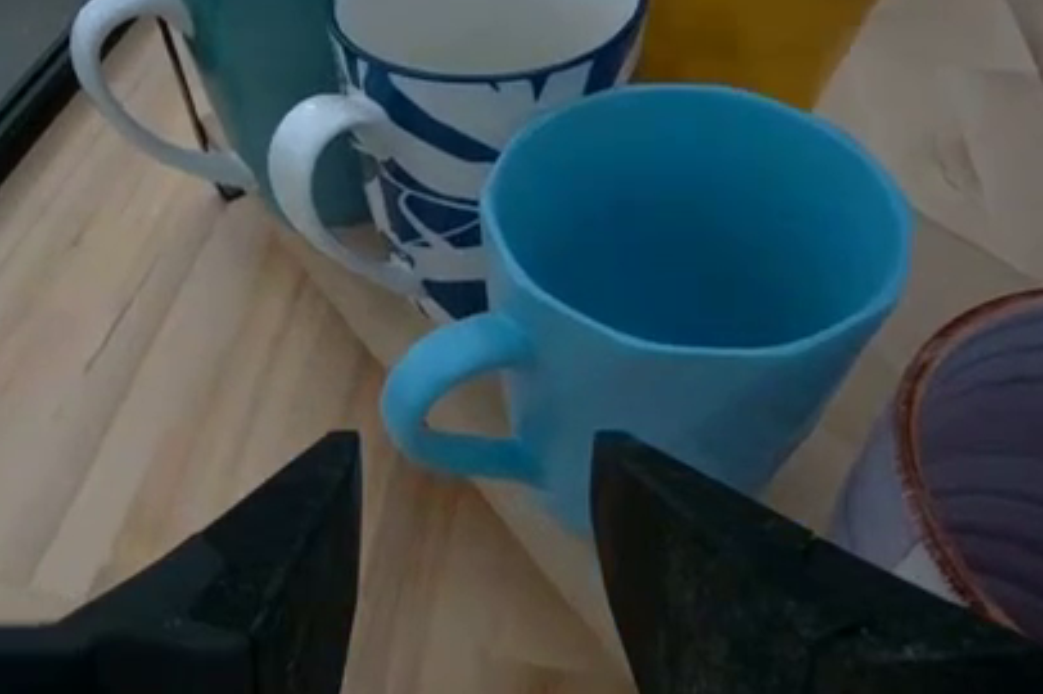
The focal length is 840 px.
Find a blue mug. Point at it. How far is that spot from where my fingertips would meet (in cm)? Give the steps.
Where the fingertips would meet: at (492, 478), depth ≈ 11.0 cm
Blue mug: at (694, 271), depth ≈ 22.4 cm
Ahead = object depth - fingertip depth = 22.4 - 11.0 = 11.4 cm
Right of the fingertips ≈ 6.5 cm
Down from the fingertips ≈ -3.6 cm
Straight-line distance = √(ahead² + right² + down²) = √(11.4² + 6.5² + (-3.6)²) = 13.6 cm
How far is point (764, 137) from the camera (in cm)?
19.6
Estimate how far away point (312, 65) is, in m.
0.259
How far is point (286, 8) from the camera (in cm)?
24.3
